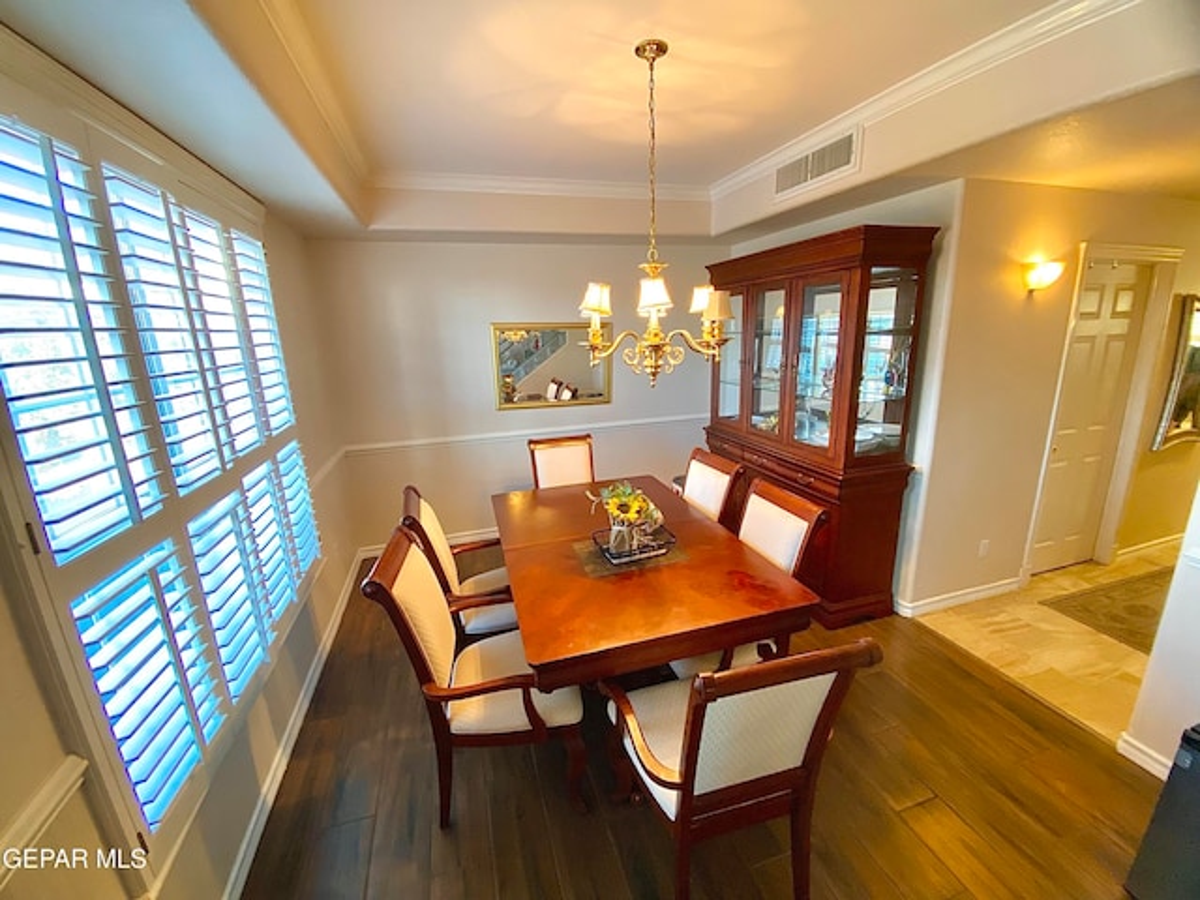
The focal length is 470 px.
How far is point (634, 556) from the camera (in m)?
2.03
